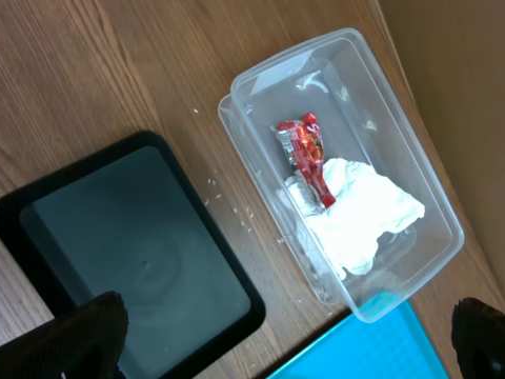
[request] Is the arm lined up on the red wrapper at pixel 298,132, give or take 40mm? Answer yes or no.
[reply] No
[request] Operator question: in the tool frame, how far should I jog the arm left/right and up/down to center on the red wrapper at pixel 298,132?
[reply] 0.008m right; 0.064m down
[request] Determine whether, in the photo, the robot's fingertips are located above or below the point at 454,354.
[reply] Above
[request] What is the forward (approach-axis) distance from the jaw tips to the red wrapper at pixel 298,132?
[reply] About 0.387m
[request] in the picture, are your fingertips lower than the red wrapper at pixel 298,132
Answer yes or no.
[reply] Yes
